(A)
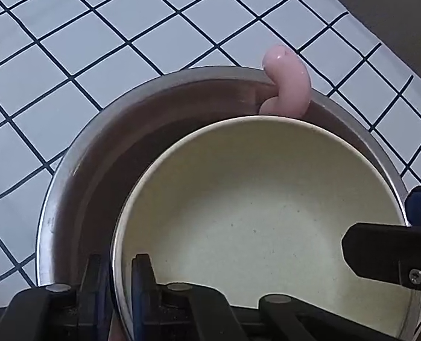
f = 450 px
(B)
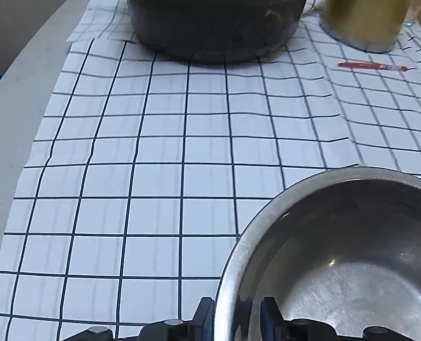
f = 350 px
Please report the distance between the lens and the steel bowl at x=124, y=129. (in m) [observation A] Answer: 0.208 m
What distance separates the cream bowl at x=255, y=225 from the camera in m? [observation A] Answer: 0.181 m
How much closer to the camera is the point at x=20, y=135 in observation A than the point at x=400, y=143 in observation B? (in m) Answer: 0.127 m
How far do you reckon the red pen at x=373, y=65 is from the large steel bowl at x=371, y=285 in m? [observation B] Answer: 0.409 m
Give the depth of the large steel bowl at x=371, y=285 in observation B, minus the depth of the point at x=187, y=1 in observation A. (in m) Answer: -0.135 m
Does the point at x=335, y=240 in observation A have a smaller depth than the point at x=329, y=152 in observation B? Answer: yes
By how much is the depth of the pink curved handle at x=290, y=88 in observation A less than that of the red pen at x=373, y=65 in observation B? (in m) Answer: 0.274 m
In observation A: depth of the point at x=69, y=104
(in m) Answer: 0.256 m
